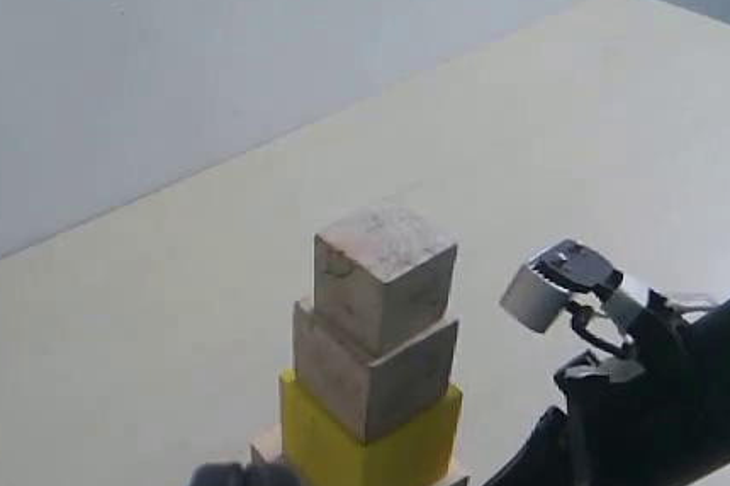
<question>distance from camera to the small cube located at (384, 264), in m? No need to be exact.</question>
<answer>0.31 metres or so.</answer>
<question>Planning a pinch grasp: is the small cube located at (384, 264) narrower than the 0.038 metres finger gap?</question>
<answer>no</answer>
